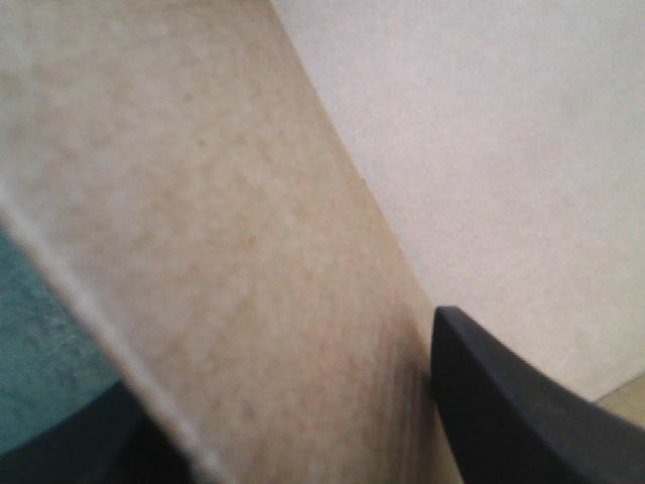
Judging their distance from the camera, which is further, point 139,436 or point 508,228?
point 508,228

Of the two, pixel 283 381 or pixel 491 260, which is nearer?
pixel 283 381

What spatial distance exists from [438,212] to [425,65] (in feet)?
0.156

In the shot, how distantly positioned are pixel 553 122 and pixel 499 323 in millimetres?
71

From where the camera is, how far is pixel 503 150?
16.5 cm

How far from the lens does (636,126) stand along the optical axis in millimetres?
169

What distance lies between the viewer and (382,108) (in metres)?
0.157

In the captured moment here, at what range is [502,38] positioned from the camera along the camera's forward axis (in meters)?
0.157

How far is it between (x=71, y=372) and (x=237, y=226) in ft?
0.398

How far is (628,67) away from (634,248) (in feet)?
0.206

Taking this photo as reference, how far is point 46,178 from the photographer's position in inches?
1.93

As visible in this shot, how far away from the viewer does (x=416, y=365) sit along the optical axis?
0.400 ft

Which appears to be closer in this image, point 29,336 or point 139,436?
point 139,436

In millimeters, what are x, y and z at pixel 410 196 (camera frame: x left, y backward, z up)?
(-30, -165, 7)

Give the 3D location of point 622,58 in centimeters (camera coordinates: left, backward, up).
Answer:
(-9.8, -16.3, 5.1)

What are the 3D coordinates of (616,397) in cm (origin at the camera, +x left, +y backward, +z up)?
(-11.1, -18.9, -6.8)

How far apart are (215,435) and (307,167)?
0.068 m

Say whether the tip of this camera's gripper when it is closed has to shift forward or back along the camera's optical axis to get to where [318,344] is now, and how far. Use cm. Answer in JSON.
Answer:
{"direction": "back", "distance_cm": 3.7}

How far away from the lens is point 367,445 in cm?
8.4

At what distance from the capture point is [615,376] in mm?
189

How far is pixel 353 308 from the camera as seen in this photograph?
0.101 m

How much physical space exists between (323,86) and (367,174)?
31 mm

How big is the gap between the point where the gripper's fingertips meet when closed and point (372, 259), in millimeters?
26

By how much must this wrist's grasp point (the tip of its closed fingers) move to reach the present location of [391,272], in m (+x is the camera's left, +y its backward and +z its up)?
(-0.019, -0.022, 0.016)

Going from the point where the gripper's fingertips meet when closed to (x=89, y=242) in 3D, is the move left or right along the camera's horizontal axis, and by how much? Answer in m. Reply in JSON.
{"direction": "left", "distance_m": 0.025}

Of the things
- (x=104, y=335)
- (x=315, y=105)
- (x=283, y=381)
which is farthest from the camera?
(x=315, y=105)

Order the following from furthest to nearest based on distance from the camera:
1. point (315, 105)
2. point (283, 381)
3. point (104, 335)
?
point (315, 105) > point (283, 381) > point (104, 335)
